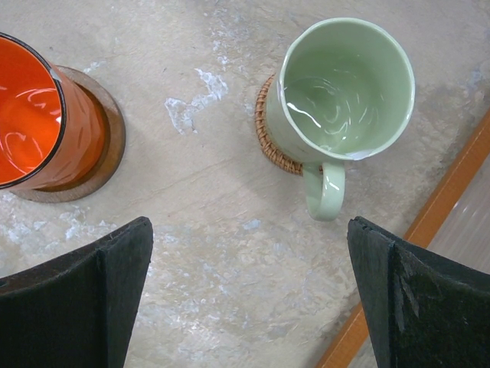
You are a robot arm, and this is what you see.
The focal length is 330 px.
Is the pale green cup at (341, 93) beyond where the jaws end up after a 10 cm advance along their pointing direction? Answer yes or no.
Yes.
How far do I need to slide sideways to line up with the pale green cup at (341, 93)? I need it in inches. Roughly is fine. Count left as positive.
-3
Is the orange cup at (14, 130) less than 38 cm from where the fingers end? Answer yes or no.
Yes.
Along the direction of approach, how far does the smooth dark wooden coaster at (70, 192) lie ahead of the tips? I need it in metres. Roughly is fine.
0.08
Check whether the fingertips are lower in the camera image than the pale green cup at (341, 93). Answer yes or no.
Yes.
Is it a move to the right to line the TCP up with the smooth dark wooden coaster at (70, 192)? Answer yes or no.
No.
